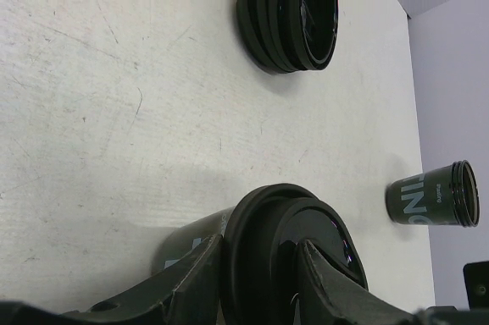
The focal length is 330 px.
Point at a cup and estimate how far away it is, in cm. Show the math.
Position in the image: (439, 196)
Edge pixels: (432, 170), (432, 224)
Size in pixels = 224 - 170 = 54 px
Physical size ≈ 7.2 cm
Distance from the camera = focal length * physical size / size in pixels = 330 * 7.2 / 54 = 44.0 cm
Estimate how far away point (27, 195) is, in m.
0.162
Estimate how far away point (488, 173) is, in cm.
61.3
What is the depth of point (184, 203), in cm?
22.9
